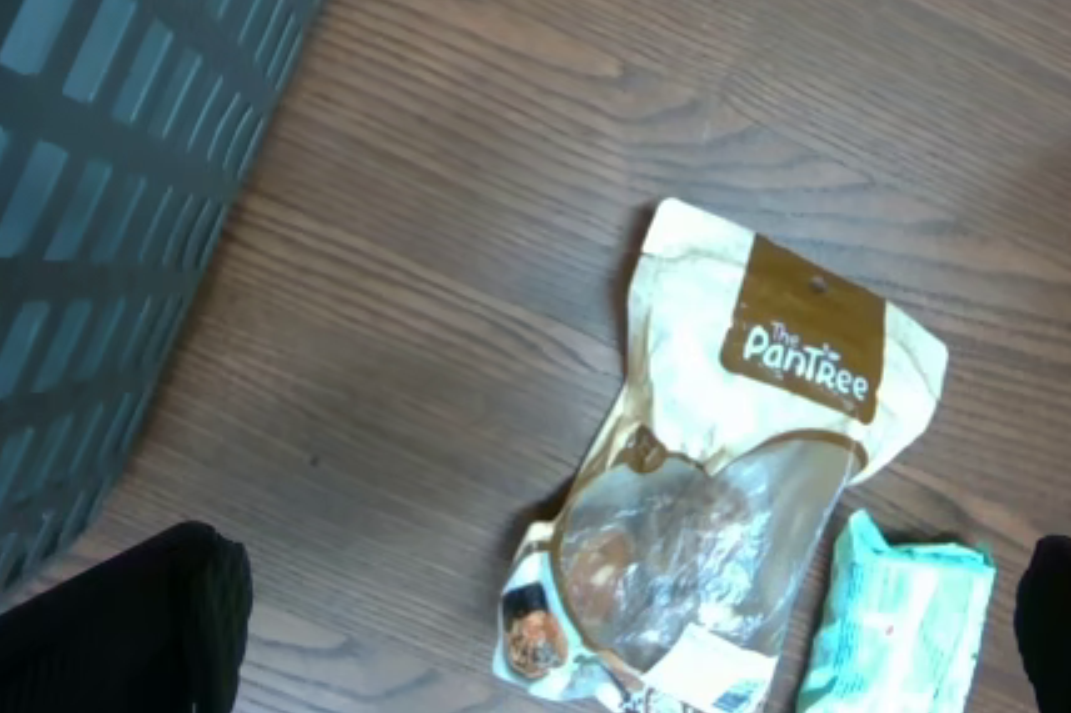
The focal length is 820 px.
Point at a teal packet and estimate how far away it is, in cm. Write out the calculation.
Position in the image: (902, 621)
Edge pixels: (821, 619), (976, 659)
Span in the image = sqrt((976 - 821)^2 + (659 - 619)^2) = 160 px
True span: about 7.4 cm
Depth = focal length * true span / span in the image = 820 * 7.4 / 160 = 37.9 cm
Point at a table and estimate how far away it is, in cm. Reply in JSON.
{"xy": [571, 58], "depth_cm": 37.4}
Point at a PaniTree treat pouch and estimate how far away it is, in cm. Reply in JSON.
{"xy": [761, 456], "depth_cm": 33.6}
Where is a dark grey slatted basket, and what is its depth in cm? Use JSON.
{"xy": [26, 158], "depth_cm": 17.2}
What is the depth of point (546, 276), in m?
0.369
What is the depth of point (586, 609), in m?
0.329
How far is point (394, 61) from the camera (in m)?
0.363
